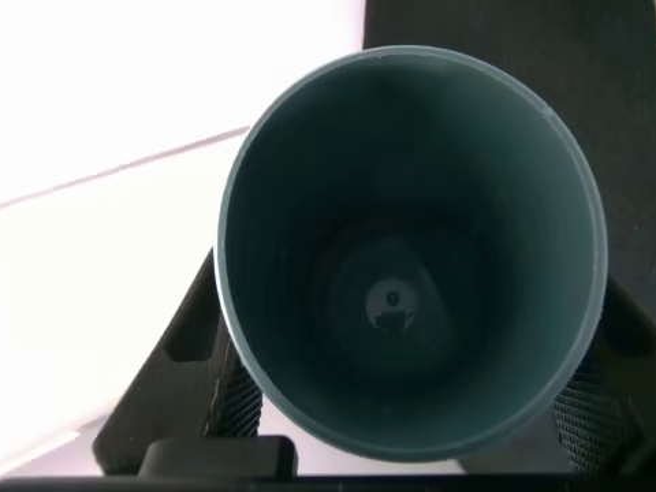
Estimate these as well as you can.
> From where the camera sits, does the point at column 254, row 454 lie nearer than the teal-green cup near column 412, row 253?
yes
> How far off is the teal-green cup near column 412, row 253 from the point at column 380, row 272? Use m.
around 0.012 m
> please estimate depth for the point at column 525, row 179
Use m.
around 0.089 m
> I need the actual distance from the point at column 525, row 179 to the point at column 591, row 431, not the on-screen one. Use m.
around 0.050 m
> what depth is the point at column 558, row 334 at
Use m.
around 0.075 m
